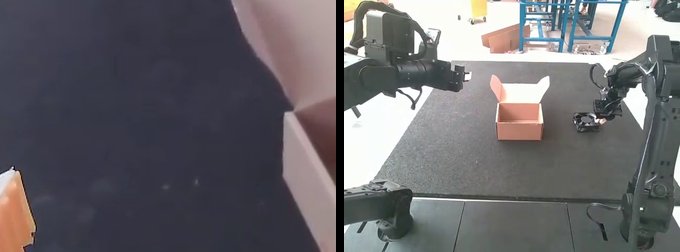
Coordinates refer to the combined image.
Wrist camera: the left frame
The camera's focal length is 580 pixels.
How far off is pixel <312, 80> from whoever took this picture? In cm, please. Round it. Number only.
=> 40
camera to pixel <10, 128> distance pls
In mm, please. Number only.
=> 535
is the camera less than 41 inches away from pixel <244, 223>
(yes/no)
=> yes
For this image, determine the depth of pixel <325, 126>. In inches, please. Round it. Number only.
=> 17
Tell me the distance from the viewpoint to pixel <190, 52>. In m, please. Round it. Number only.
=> 0.57
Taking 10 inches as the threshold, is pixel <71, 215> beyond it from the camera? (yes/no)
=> yes
